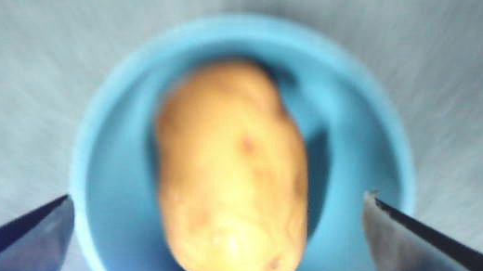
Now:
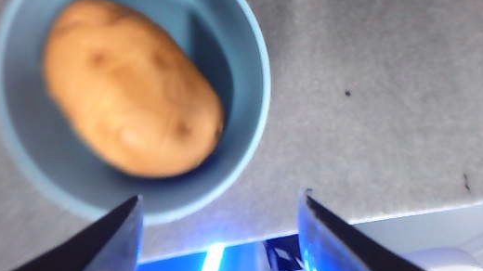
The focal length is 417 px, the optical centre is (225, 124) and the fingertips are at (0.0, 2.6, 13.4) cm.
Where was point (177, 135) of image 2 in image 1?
[269, 268]
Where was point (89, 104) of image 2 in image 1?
[210, 186]
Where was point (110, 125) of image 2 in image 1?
[214, 220]
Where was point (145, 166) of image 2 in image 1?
out of view
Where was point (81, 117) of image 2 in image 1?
[186, 191]
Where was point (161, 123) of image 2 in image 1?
[266, 250]
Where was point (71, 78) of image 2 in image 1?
[208, 146]
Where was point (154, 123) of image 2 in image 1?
[261, 246]
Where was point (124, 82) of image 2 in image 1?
[260, 188]
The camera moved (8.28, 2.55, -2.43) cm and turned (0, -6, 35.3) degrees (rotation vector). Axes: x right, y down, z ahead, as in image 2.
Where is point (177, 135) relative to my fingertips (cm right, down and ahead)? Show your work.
In image 1: (269, 268)
Lens distortion: small
Corrected for the turn = (269, 268) rotated by (0, 6, -35.3) degrees = (389, 205)
Parallax in x = 389 − 177 = 212 px
Pixels from centre = 389 − 225 = 164 px
Depth = (focal length × move right − pixels from centre × move ahead) / parallax = (417 × 8.28 − 164 × (-2.43)) / 212 = (3452.76 − (-398.52)) / 212 = 3851.28 / 212 = 18.2 cm
Right of the camera = (x − centre x) × depth / focal length = (177 − 225) × 18.2 / 417 = -2.1 cm
Down from the camera = (y − centre y) × depth / focal length = (135 − 124) × 18.2 / 417 = 0.5 cm
Offset = (right, down, depth) − fingertips = (-2.1, 0.5, 18.2) − (0.0, 2.6, 13.4) = (-2.1, -2.1, 4.8) cm
If I closed now, would that point be between the fingertips? no
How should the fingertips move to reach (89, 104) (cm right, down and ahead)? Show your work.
In image 1: (210, 186)
Lens distortion: small
Corrected for the turn = (210, 186) rotated by (0, 6, -35.3) degrees = (290, 171)
Parallax in x = 290 − 89 = 201 px
Pixels from centre = 290 − 225 = 65 px
Depth = (focal length × move right − pixels from centre × move ahead) / parallax = (417 × 8.28 − 65 × (-2.43)) / 201 = (3452.76 − (-157.95)) / 201 = 3610.71 / 201 = 18.0 cm
Right of the camera = (x − centre x) × depth / focal length = (89 − 225) × 18.0 / 417 = -5.9 cm
Down from the camera = (y − centre y) × depth / focal length = (104 − 124) × 18.0 / 417 = -0.9 cm
Offset = (right, down, depth) − fingertips = (-5.9, -0.9, 18.0) − (0.0, 2.6, 13.4) = (-5.9, -3.5, 4.6) cm
If I closed now, would that point be between the fingertips? no
